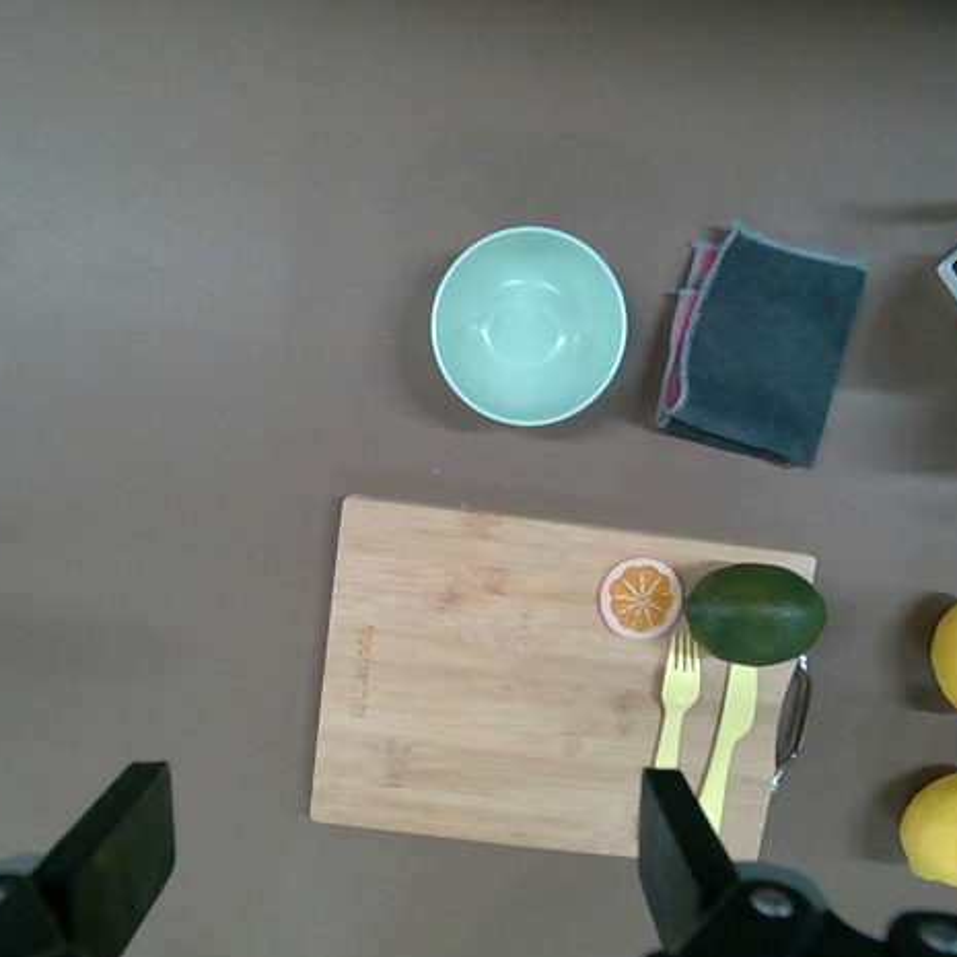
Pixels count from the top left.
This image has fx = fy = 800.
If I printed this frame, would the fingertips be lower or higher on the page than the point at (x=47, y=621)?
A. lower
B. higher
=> A
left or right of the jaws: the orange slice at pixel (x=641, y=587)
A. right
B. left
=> A
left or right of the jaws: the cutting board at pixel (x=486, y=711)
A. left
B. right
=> B
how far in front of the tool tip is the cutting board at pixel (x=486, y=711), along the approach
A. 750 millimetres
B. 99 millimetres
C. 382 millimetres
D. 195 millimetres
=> C
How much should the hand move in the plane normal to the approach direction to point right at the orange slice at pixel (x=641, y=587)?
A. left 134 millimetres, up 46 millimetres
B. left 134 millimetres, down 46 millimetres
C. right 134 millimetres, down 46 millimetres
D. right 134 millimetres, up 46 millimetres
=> C
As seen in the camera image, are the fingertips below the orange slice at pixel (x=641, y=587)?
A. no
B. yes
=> B
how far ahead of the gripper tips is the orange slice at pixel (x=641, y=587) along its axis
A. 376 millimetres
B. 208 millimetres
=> A
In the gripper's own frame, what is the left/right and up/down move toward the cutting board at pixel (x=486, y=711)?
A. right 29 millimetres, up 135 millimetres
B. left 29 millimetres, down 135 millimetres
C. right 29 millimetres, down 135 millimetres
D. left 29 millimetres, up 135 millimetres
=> C
